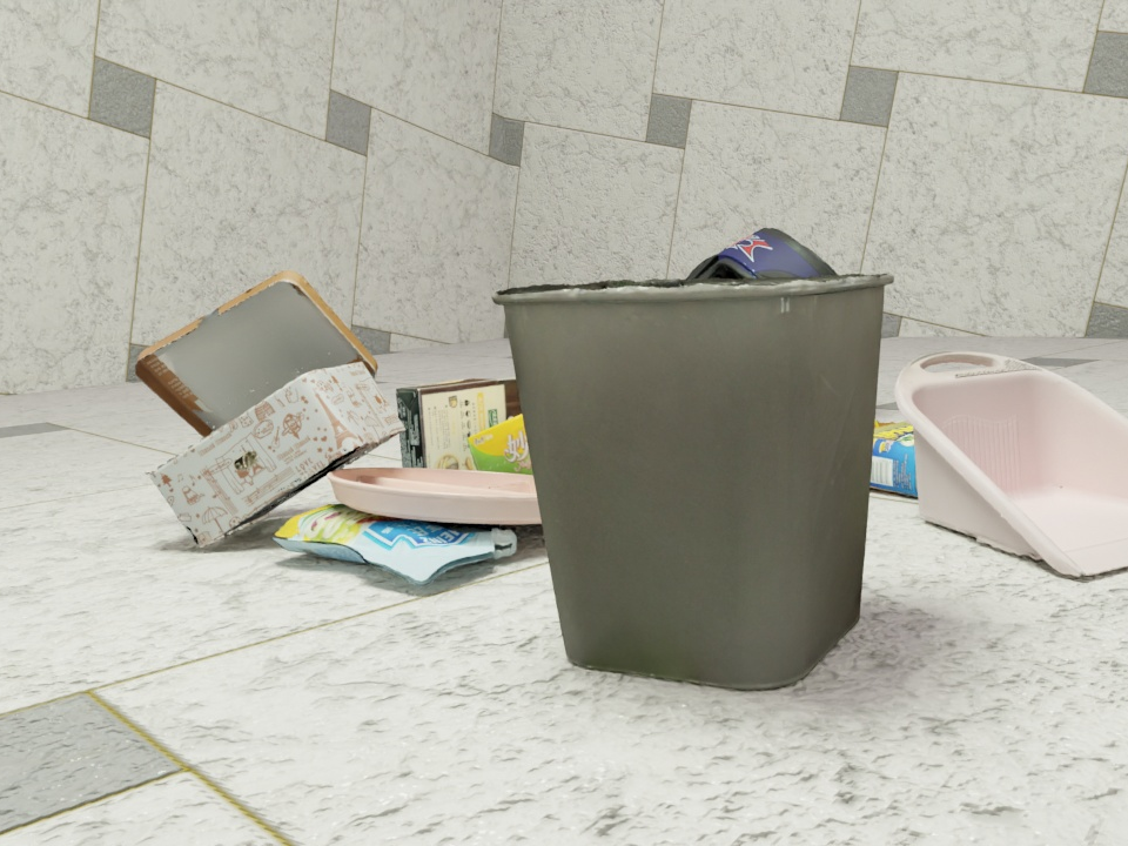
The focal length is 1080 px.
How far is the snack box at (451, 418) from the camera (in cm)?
112.5
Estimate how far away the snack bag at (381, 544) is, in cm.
84.9
